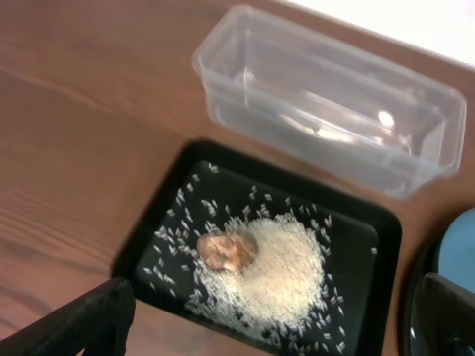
Measured only along the gripper's pointing direction, how far away from the fingertips is the shallow black tray at (367, 228), in m? No need to be exact. Digits only.
=> 0.26
Tell me if the shallow black tray at (367, 228) is further right than the fingers. (Y/N)
=> Y.
